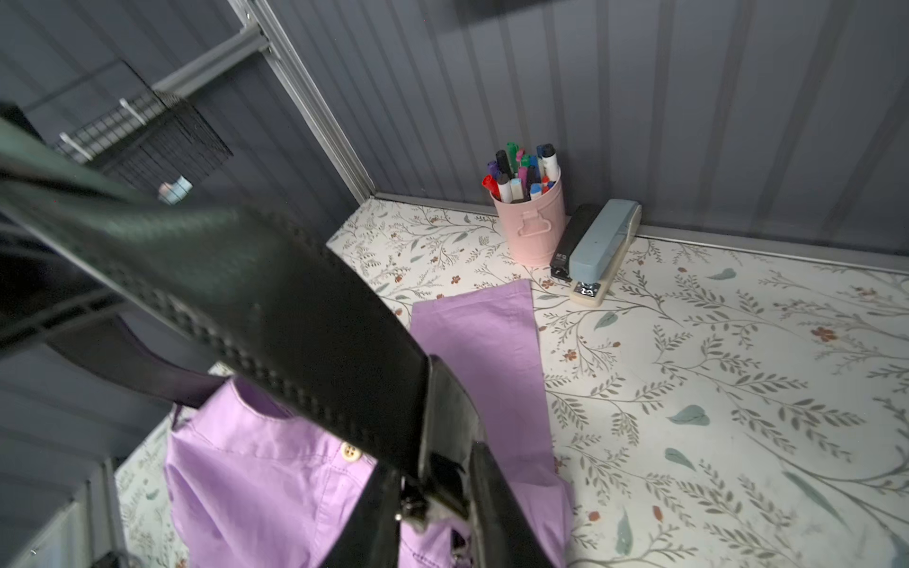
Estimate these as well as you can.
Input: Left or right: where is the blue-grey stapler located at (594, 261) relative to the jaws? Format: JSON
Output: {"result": "right"}
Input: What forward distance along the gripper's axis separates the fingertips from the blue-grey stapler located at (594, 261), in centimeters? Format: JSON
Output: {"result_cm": 27.5}
